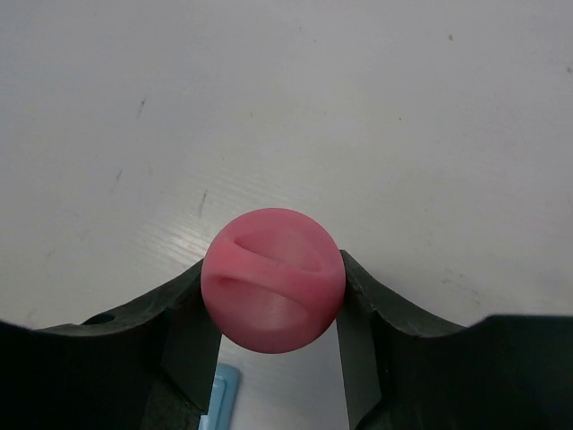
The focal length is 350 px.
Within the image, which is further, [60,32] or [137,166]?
[60,32]

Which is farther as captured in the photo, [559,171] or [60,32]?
[60,32]

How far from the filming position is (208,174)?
236mm

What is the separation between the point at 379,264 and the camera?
0.713 feet

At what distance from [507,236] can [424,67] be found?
0.126 metres

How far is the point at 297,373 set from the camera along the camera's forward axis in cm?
20.7

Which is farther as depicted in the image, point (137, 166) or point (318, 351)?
point (137, 166)

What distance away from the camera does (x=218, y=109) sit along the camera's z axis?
0.246 meters

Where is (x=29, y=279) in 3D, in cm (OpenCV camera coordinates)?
(-17.4, 4.4, 22.8)

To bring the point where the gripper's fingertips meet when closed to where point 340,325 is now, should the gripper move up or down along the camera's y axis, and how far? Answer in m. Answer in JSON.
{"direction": "down", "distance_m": 0.018}

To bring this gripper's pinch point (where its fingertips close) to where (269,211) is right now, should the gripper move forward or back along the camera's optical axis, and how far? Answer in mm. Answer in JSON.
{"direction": "back", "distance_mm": 33}

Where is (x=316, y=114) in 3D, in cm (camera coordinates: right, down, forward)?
(1.5, -6.7, 24.1)

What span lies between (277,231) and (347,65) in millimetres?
182

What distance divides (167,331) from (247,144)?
0.177 metres

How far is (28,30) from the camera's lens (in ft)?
0.887

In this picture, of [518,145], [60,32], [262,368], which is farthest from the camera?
[60,32]

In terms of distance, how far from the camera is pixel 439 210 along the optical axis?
0.729 feet

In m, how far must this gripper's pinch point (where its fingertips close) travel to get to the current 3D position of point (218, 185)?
0.103

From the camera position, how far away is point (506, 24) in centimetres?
24.9

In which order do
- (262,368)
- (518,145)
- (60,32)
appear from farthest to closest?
(60,32) > (518,145) > (262,368)

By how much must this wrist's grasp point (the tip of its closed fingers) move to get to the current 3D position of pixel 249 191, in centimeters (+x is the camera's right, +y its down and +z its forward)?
(-2.4, -3.3, 8.3)

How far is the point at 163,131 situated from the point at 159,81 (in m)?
0.039

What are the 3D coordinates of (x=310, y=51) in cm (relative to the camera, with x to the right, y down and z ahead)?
(1.1, -11.6, 25.2)

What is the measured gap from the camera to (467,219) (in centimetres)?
22.0

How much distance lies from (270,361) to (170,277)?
8.2 centimetres

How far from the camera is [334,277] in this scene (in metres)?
0.106

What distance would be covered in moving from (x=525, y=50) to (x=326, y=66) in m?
0.140
